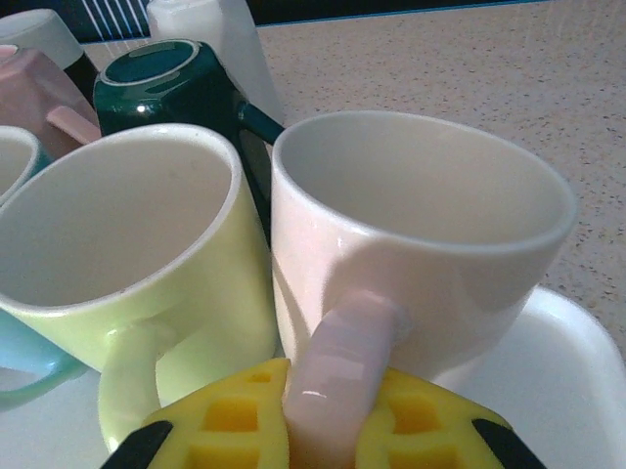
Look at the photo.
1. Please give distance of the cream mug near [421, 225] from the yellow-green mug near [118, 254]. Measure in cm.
12.5 cm
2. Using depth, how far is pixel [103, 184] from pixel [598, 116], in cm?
32.4 cm
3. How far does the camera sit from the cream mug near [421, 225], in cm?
13.7 cm
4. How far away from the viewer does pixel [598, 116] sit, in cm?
27.7 cm
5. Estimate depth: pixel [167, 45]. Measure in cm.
18.4 cm
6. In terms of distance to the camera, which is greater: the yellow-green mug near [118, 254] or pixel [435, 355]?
The yellow-green mug near [118, 254]
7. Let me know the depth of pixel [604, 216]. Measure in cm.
21.6 cm
